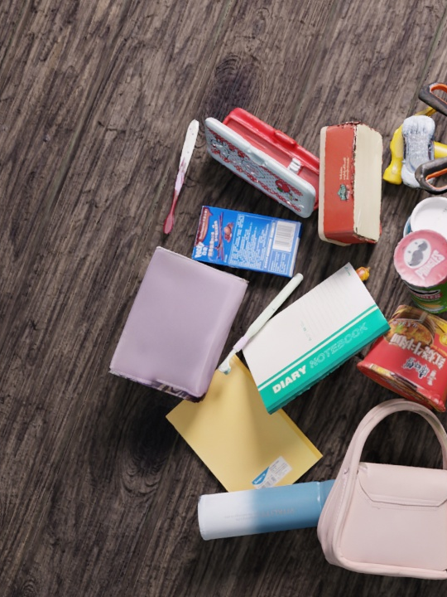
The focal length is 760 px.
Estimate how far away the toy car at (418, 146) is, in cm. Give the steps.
Edges: (418, 114), (418, 188)
Physical span parallel to the image plane ≈ 10.5 cm
Span in pixels = 188 − 114 = 74 px
Distance from the camera = focal length × physical span / span in pixels = 760 × 10.5 / 74 = 107.8 cm
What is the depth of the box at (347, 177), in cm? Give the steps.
Edges: (352, 123), (349, 244)
Physical span parallel to the image plane ≈ 17.6 cm
Span in pixels = √((352 − 349)² + (244 − 123)²) = 121 px
Distance from the camera = focal length × physical span / span in pixels = 760 × 17.6 / 121 = 110.5 cm
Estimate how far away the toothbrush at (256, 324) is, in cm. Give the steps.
Edges: (299, 273), (221, 372)
Physical span parallel to the image plane ≈ 18.8 cm
Span in pixels = √((299 − 221)² + (372 − 273)²) = 126 px
Distance from the camera = focal length × physical span / span in pixels = 760 × 18.8 / 126 = 113.4 cm
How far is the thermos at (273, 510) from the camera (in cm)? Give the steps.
Edges: (197, 519), (325, 502)
Physical span parallel to the image plane ≈ 18.5 cm
Span in pixels = √((325 − 197)² + (519 − 502)²) = 129 px
Distance from the camera = focal length × physical span / span in pixels = 760 × 18.5 / 129 = 109.0 cm
